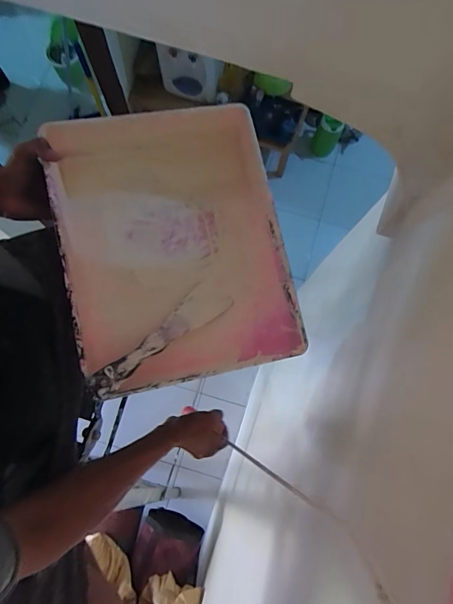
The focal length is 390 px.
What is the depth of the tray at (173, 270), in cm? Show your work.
Edge pixels: (136, 113), (198, 378)
True size ≈ 36.4 cm
Size in the image = sqrt((198 - 136)^2 + (378 - 113)^2) = 272 px
Distance = focal length * true size / size in the image = 390 * 36.4 / 272 = 52.2 cm
